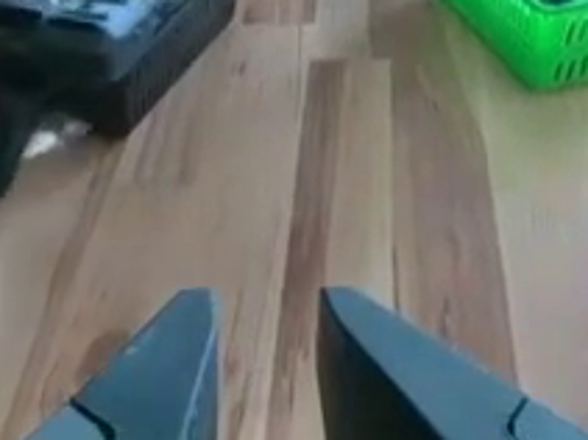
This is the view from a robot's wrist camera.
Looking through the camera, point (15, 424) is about 32.0 centimeters away.
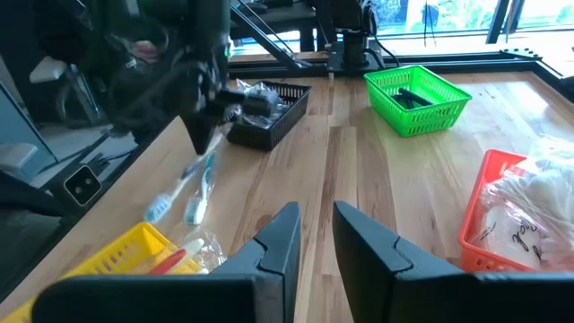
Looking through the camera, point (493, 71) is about 61.1 centimeters away.
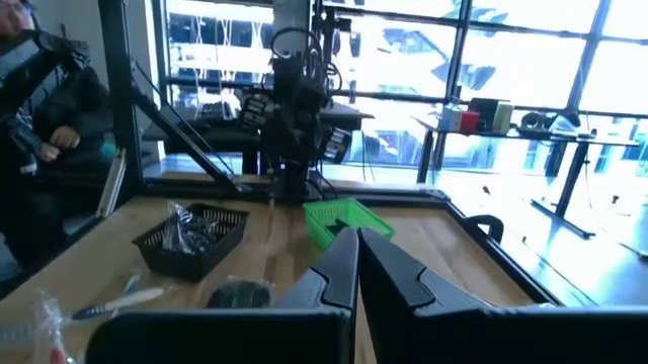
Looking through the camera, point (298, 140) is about 52.6 centimeters away.
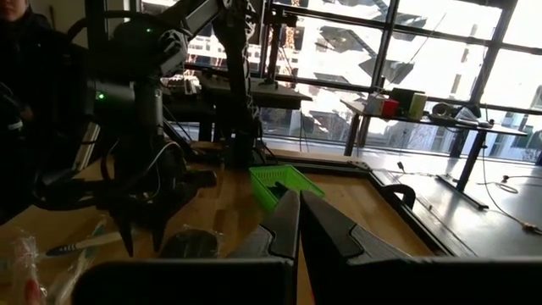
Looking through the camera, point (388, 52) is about 347.0 centimeters away.
